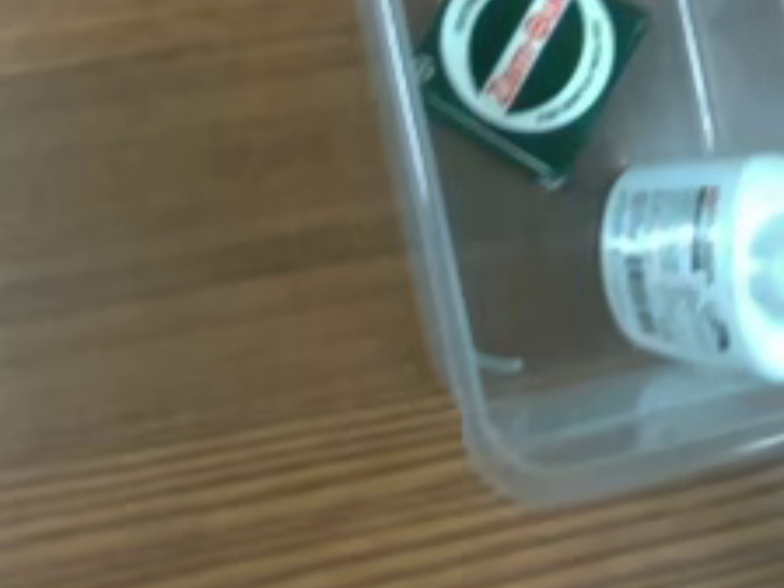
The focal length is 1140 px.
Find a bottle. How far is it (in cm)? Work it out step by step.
Location: (736, 271)
Edge pixels: (773, 155), (773, 379)
Span in pixels = 379 - 155 = 224 px
Physical span ≈ 5.9 cm
Depth = focal length × physical span / span in pixels = 1140 × 5.9 / 224 = 30.0 cm
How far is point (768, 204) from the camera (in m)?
0.30
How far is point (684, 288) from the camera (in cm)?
32.5
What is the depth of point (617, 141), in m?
0.40
